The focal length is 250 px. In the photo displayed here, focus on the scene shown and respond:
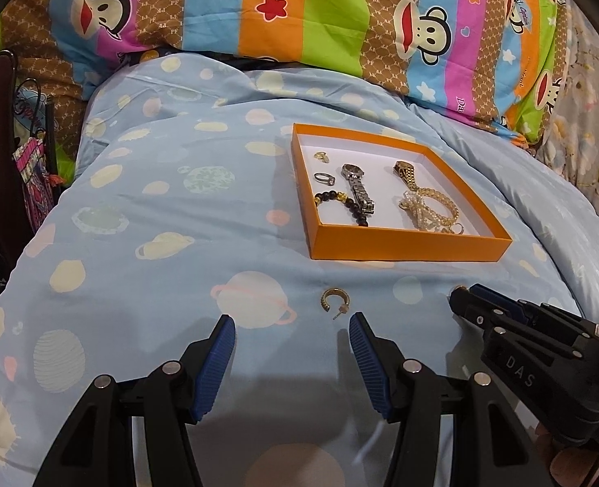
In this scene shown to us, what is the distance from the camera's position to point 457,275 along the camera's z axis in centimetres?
18.1

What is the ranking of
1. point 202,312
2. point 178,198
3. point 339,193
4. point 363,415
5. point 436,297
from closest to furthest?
point 363,415 → point 202,312 → point 436,297 → point 178,198 → point 339,193

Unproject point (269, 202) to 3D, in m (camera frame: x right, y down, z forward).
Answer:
(-0.026, -0.036, 0.216)

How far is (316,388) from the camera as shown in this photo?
0.113 m

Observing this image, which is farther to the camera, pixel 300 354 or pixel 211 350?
pixel 300 354

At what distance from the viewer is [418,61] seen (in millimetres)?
477

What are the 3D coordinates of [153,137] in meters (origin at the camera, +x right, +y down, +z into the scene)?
(-0.213, -0.158, 0.302)

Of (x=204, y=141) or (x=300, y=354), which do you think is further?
(x=204, y=141)

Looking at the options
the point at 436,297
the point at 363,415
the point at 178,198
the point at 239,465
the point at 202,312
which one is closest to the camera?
the point at 239,465

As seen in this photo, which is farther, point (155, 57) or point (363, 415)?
point (155, 57)

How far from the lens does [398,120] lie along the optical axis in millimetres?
440

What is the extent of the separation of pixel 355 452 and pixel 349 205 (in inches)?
7.53

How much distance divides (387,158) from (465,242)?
190 millimetres

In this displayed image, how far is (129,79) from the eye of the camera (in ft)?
1.212

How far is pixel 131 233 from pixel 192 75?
1.436 feet

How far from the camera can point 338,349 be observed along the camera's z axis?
130mm

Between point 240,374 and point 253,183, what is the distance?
0.568ft

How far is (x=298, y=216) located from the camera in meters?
0.207

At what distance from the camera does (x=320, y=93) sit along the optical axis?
44.1 cm

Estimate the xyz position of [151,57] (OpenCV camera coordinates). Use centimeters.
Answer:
(-32.4, -42.2, 37.4)

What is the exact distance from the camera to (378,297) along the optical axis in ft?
0.519

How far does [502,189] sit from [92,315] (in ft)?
1.817
